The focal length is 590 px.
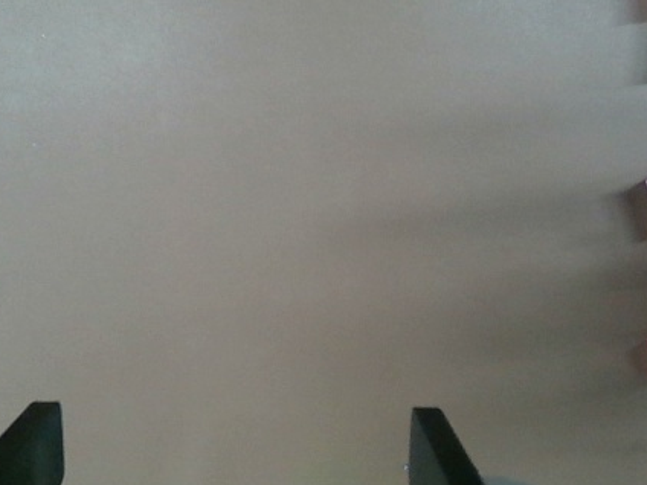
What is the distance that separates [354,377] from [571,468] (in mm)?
284

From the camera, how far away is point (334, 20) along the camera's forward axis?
0.561m

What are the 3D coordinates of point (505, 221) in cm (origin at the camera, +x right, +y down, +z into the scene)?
(18.9, -2.2, 63.3)

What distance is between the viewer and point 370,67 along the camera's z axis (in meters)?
0.577

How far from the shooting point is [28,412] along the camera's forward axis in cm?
14.2

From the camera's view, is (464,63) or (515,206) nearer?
(464,63)

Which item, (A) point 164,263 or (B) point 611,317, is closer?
(A) point 164,263

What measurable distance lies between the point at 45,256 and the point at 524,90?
51.9 cm

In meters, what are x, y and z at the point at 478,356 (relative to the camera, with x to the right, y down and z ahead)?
(0.169, 0.124, 0.673)

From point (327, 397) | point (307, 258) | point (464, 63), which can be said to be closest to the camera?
point (464, 63)

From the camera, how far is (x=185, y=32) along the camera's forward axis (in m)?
0.552

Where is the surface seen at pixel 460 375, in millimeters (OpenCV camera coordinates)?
(150, 147, 678)

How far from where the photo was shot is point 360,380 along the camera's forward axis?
26.39 inches

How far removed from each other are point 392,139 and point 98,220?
31.3cm

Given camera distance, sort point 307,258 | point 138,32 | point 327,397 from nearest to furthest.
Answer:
point 138,32, point 307,258, point 327,397

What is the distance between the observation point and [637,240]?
651 millimetres

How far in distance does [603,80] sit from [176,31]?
0.423m

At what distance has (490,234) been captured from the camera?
635 mm

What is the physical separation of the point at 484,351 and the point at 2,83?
0.577 meters

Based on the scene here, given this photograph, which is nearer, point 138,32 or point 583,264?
point 138,32

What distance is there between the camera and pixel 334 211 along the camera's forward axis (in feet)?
2.015

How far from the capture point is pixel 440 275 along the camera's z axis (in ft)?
2.110

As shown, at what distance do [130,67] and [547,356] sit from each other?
540 mm
